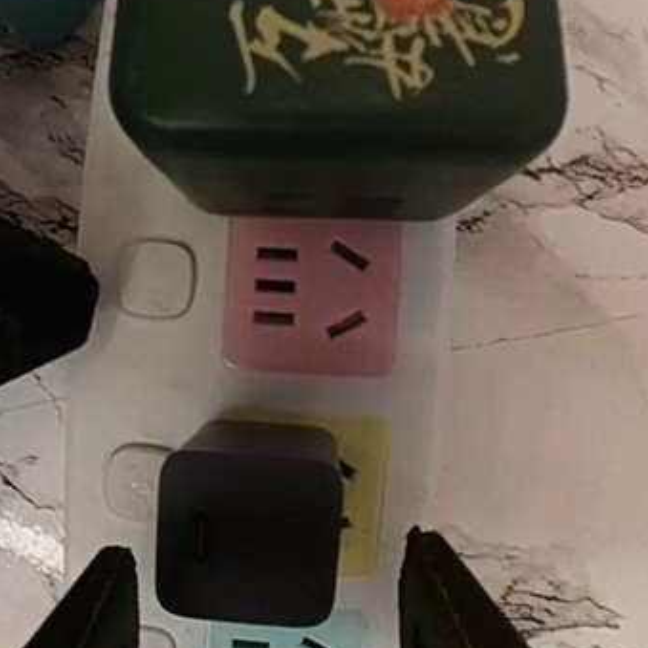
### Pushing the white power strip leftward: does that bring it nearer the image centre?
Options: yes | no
no

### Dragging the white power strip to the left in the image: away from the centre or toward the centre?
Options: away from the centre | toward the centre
away from the centre

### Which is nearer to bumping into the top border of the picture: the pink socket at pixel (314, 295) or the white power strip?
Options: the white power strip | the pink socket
the pink socket

